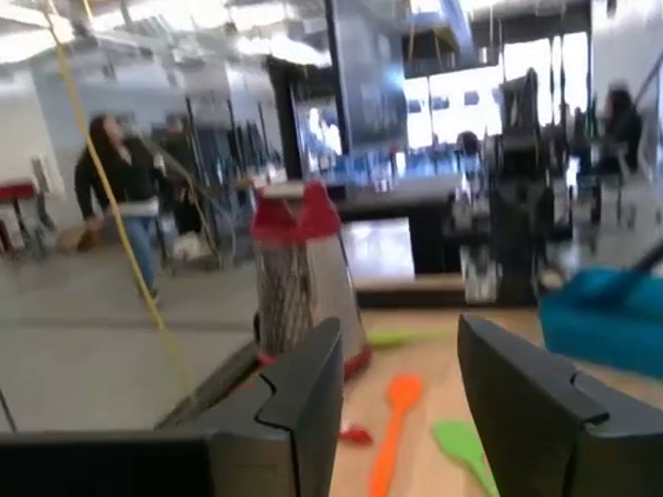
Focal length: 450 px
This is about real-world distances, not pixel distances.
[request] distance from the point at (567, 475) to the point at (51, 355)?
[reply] 348 cm
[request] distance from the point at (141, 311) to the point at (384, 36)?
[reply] 305 cm
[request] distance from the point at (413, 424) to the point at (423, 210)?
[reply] 74 cm
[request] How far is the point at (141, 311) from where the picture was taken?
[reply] 361 cm
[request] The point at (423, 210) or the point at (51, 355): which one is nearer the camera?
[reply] The point at (423, 210)
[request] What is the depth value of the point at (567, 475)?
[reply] 6 cm
